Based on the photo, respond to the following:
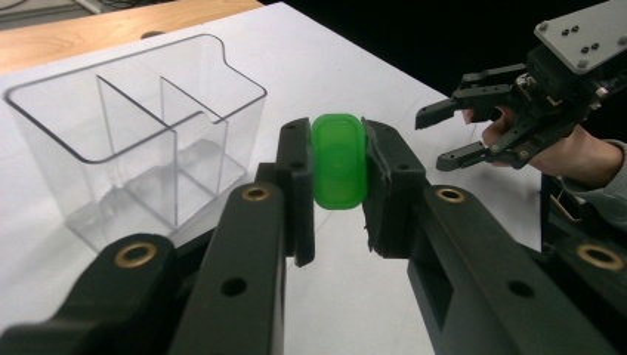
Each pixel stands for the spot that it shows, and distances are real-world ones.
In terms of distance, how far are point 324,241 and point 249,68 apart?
0.248 metres

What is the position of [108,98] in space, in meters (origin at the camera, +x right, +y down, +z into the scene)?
(-0.115, -0.045, 0.179)

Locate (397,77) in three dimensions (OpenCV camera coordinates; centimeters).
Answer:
(13.3, -16.0, 51.1)

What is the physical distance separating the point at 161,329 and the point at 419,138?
39.5 cm

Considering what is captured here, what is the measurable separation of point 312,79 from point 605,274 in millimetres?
400

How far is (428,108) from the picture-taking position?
1.033ft

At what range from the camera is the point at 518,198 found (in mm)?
387

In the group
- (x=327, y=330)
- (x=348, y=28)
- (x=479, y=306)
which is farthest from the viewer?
(x=348, y=28)

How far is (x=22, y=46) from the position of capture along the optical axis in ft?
1.091

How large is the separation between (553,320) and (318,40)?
524 mm

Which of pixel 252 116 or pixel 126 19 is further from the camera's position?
pixel 126 19

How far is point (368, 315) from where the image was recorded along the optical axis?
23.1 cm

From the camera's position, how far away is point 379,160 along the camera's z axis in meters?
0.095

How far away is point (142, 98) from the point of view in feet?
0.674

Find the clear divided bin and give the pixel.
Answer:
(90, 153)

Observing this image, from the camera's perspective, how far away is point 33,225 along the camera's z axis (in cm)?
20.4

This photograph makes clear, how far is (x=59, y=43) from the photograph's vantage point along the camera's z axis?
0.353m

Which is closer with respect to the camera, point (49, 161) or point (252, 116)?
point (49, 161)
